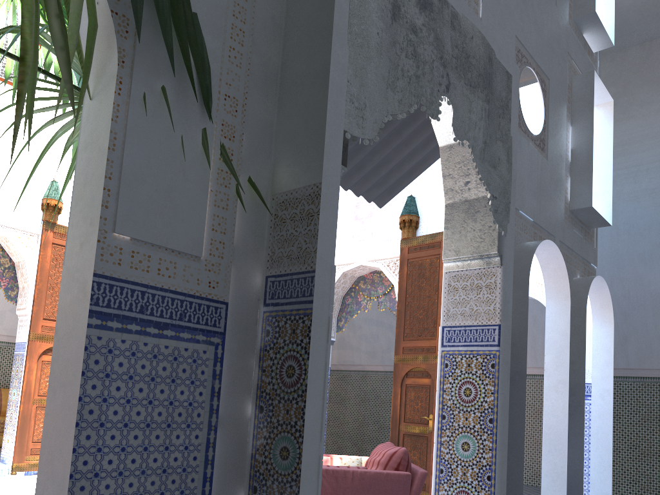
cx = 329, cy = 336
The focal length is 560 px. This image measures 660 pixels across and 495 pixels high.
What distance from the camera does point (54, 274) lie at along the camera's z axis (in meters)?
5.72

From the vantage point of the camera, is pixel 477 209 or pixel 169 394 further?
pixel 477 209

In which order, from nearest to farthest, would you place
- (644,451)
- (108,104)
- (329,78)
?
(108,104) → (329,78) → (644,451)

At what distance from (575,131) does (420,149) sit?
151cm

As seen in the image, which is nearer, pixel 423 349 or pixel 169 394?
pixel 169 394

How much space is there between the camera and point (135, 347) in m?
1.40

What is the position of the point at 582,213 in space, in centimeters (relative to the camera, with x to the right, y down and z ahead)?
(176, -86, 393)

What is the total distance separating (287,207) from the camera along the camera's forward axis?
1705mm

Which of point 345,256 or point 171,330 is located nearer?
point 171,330

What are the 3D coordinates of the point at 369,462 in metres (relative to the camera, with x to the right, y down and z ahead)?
(0.26, 0.82, 3.66)

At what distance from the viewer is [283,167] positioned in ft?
5.71

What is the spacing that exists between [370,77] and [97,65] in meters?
0.78

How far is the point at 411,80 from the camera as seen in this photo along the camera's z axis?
1.85 metres

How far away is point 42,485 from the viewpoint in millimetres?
1189

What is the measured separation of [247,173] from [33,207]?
4847mm

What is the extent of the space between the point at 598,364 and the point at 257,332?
3.31m

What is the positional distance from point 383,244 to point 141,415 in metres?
4.57

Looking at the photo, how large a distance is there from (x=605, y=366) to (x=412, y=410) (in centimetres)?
169

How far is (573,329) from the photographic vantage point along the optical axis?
3.69 m

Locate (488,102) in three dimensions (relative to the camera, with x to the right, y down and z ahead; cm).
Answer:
(63, -94, 226)

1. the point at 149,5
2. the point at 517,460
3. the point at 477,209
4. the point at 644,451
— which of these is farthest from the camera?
the point at 644,451

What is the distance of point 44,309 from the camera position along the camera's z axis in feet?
18.5

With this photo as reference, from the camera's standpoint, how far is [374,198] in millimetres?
3329
